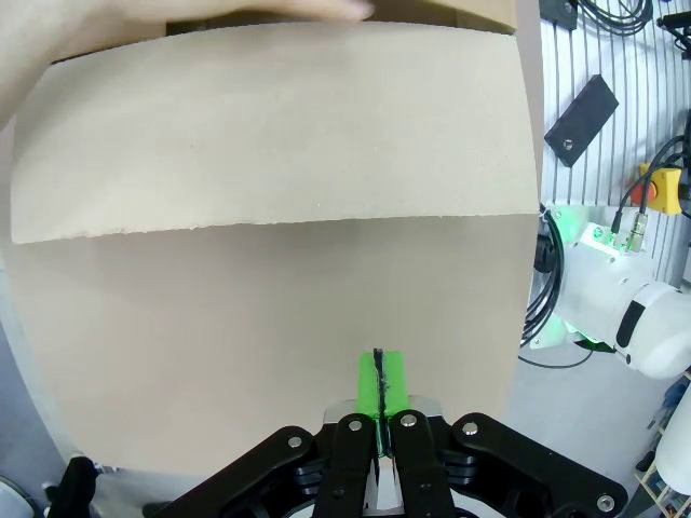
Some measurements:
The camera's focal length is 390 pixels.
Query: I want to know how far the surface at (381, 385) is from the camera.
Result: 0.127 metres
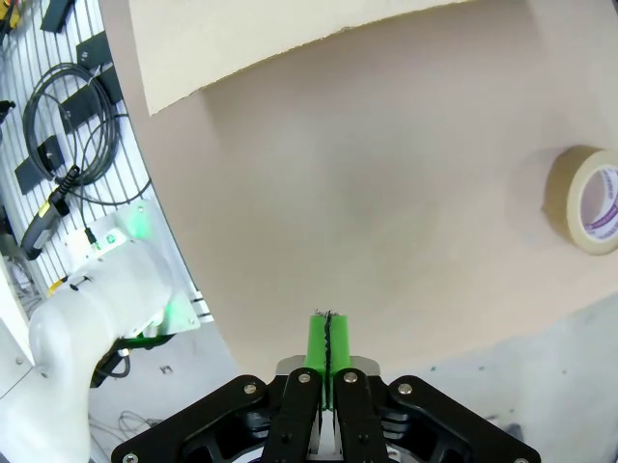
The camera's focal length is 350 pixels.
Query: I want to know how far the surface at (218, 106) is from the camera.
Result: 0.331 metres
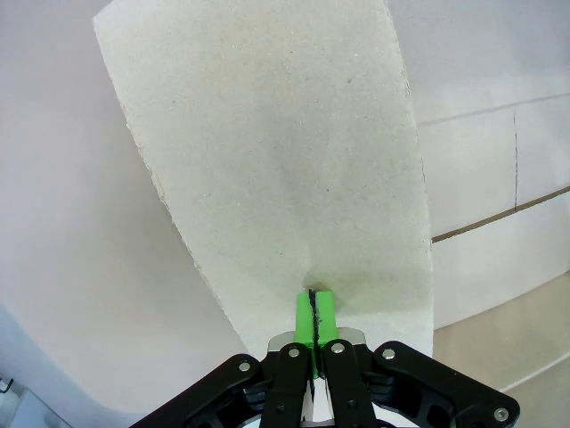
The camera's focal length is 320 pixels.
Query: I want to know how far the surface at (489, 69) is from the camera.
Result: 0.183 metres
